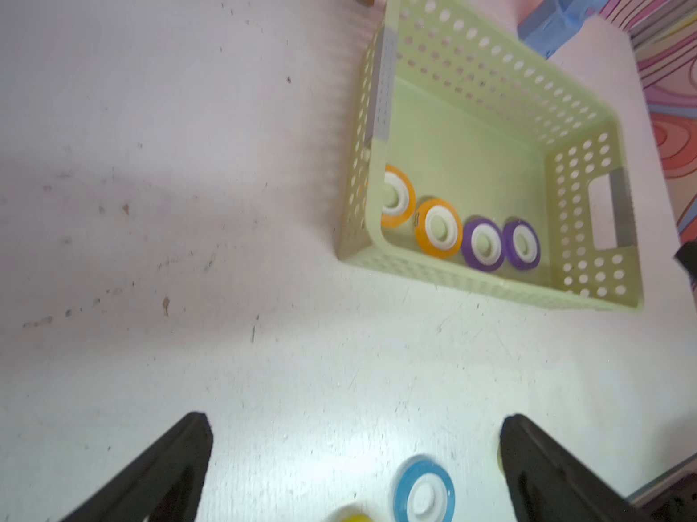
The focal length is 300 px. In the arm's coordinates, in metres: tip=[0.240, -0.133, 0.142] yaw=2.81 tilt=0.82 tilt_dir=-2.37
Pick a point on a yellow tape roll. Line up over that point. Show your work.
Yellow tape roll: at (435, 214)
Spot straight below the gripper: (278, 383)
Gap right in the image ~ 0.140 m
Gap up in the image ~ 0.137 m
Image right, in the arm's axes = (cos(yaw), sin(yaw)) = (cos(2.81), sin(2.81)) = (-0.946, 0.326)
Image up, in the arm's axes = (-sin(yaw), cos(yaw)) = (-0.326, -0.946)
Move = gap right * image right + gap up * image up = 0.140 * (-0.946, 0.326) + 0.137 * (-0.326, -0.946) = (-0.177, -0.084) m
Target = tip + move = (0.240, -0.133) + (-0.177, -0.084) = (0.063, -0.217) m
Length of the move = sqrt((-0.177)**2 + (-0.084)**2) = 0.196 m
Already lined up (within 0.02 m)? 0.196 >= 0.02, so no
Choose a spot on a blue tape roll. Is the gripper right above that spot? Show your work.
Blue tape roll: at (420, 468)
Spot straight below the gripper: (278, 383)
Gap right in the image ~ 0.116 m
Gap up in the image ~ -0.067 m
Image right, in the arm's axes = (cos(yaw), sin(yaw)) = (cos(2.81), sin(2.81)) = (-0.946, 0.326)
Image up, in the arm's axes = (-sin(yaw), cos(yaw)) = (-0.326, -0.946)
Move = gap right * image right + gap up * image up = 0.116 * (-0.946, 0.326) + (-0.067) * (-0.326, -0.946) = (-0.088, 0.101) m
Target = tip + move = (0.240, -0.133) + (-0.088, 0.101) = (0.152, -0.032) m
Length of the move = sqrt((-0.088)**2 + 0.101**2) = 0.134 m
Lined up (within 0.02 m)? 0.134 >= 0.02, so no
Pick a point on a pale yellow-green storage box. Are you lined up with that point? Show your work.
Pale yellow-green storage box: at (500, 138)
Spot straight below the gripper: (278, 383)
Gap right in the image ~ 0.249 m
Gap up in the image ~ 0.248 m
Image right, in the arm's axes = (cos(yaw), sin(yaw)) = (cos(2.81), sin(2.81)) = (-0.946, 0.326)
Image up, in the arm's axes = (-sin(yaw), cos(yaw)) = (-0.326, -0.946)
Move = gap right * image right + gap up * image up = 0.249 * (-0.946, 0.326) + 0.248 * (-0.326, -0.946) = (-0.316, -0.153) m
Target = tip + move = (0.240, -0.133) + (-0.316, -0.153) = (-0.076, -0.286) m
Length of the move = sqrt((-0.316)**2 + (-0.153)**2) = 0.351 m
Lined up (within 0.02 m)? 0.351 >= 0.02, so no
